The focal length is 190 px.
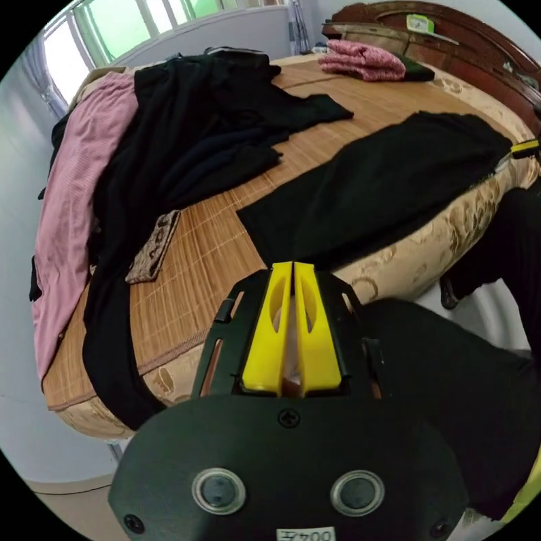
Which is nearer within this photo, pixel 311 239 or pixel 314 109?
pixel 311 239

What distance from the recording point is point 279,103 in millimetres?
562

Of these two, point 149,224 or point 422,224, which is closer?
point 422,224

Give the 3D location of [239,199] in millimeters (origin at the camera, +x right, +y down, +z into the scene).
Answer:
(-77, -171, 451)

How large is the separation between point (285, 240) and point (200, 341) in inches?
9.43

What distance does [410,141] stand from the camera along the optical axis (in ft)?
1.228

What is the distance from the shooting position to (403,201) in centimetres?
32.9

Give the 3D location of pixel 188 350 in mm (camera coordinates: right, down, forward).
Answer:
(-156, 147, 327)

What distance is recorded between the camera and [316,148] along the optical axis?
48.8cm

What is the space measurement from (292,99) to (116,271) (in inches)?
34.85

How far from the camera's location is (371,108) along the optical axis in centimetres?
56.9

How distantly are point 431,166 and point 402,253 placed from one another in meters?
0.285

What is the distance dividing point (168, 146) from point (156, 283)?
0.347 meters

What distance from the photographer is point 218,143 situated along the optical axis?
46.5cm

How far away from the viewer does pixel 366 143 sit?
1.362 ft

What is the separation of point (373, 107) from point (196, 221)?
2.790ft

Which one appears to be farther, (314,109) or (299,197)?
(314,109)

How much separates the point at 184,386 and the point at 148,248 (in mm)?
356

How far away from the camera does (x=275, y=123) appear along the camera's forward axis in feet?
1.708

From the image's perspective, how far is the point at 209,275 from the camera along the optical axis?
1.229ft

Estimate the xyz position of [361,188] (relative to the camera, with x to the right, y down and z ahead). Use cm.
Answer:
(19.5, -18.0, 36.6)
